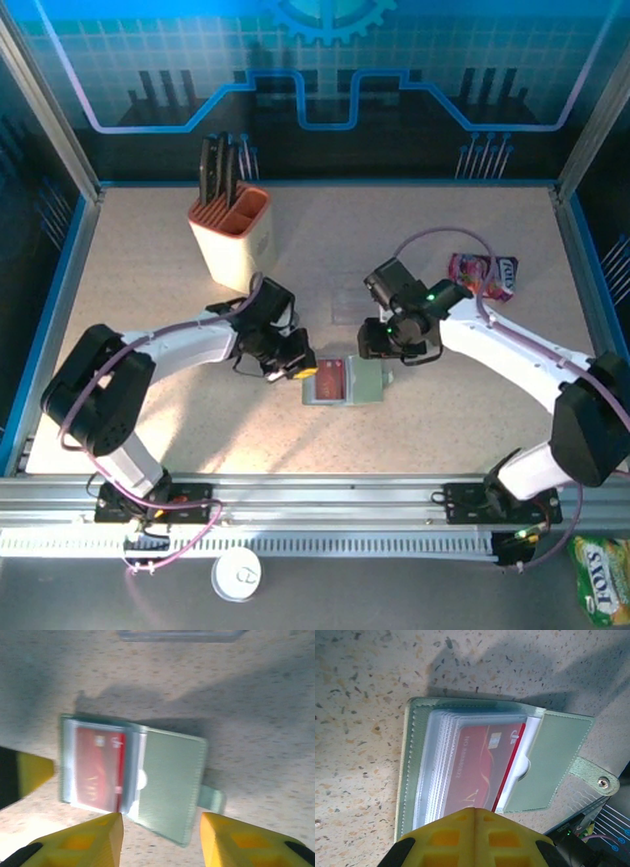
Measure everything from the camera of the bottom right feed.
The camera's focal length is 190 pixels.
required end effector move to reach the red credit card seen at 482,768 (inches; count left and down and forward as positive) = -0.2, -0.2, 1.4
